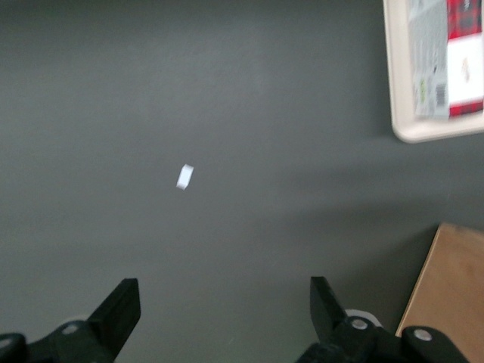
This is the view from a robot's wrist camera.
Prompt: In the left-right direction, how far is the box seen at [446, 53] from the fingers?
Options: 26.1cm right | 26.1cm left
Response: 26.1cm right

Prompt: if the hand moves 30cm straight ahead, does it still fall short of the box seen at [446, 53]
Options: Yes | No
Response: No

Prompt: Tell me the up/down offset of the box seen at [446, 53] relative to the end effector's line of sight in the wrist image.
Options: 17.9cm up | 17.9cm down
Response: 17.9cm up

